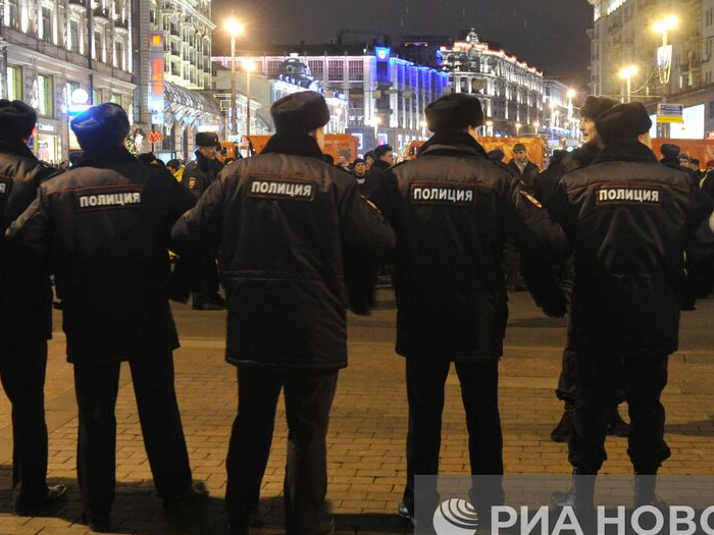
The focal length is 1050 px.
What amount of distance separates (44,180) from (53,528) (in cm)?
171

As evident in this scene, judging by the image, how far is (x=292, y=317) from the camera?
473cm

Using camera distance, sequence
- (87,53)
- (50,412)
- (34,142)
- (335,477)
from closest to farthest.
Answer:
1. (335,477)
2. (50,412)
3. (34,142)
4. (87,53)

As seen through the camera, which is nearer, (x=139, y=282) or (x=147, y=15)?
(x=139, y=282)

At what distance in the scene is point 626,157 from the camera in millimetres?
5008

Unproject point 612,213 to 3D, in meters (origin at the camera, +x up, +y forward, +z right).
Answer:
(0.25, 4.85, 1.20)

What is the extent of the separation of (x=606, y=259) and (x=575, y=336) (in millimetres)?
450

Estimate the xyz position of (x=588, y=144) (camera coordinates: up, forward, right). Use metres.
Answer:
(0.75, 6.30, 1.41)

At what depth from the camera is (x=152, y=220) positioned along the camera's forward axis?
5119 mm

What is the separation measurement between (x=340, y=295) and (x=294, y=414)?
580 millimetres

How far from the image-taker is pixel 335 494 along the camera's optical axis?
222 inches

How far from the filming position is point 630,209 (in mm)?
4832

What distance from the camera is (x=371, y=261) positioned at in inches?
191

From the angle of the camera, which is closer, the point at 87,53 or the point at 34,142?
the point at 34,142

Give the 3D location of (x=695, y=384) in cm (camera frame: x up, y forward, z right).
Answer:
(-95, 837, 273)

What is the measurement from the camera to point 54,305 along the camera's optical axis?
18.8 feet

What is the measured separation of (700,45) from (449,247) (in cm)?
7385

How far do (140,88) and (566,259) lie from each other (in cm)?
6723

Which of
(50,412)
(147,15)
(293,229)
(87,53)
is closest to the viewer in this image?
(293,229)

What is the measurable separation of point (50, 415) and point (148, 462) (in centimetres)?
154

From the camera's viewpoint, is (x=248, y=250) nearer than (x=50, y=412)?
Yes

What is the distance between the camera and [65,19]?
55.7m

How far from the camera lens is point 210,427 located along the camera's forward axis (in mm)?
7128
